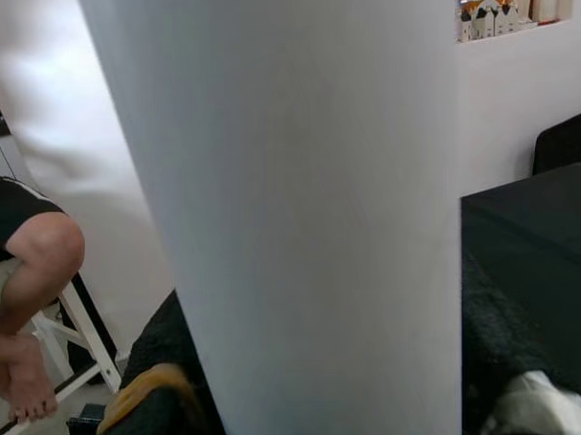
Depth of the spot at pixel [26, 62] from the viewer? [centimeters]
79.1 centimeters

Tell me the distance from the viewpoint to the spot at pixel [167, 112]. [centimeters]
4.6 centimeters

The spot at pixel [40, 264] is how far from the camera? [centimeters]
84.4 centimeters

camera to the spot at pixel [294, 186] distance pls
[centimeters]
4.7 centimeters

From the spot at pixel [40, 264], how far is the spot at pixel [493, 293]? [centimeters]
97.5 centimeters

